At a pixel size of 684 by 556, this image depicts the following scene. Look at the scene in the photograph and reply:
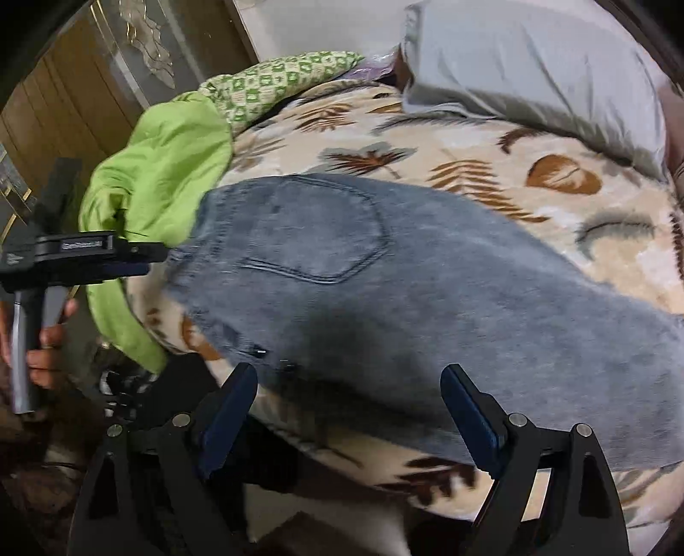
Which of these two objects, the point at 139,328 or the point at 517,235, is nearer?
the point at 517,235

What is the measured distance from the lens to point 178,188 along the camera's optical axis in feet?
1.289

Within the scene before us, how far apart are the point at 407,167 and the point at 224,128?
0.411 m

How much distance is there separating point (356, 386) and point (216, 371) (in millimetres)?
170

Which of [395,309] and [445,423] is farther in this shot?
[395,309]

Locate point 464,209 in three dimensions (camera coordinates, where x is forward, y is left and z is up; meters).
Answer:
(0.225, -0.113, 0.079)

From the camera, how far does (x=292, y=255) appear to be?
0.224 m

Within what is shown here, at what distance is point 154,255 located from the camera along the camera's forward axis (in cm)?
18.6

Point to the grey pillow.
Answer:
(535, 64)

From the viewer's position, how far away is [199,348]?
0.272 metres

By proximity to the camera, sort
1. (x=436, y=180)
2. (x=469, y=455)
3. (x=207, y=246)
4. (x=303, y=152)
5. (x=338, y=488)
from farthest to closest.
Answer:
(x=338, y=488) > (x=303, y=152) > (x=436, y=180) > (x=207, y=246) > (x=469, y=455)

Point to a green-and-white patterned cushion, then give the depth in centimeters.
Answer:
(274, 81), 48.4 centimeters

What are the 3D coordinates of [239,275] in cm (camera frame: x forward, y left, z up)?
(22.9, 9.9, 1.6)

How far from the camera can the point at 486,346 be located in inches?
6.48

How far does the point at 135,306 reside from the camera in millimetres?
343

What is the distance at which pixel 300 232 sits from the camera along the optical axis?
22.8 cm

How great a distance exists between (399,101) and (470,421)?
657mm

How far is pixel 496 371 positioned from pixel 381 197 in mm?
182

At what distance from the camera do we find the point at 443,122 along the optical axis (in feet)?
1.281
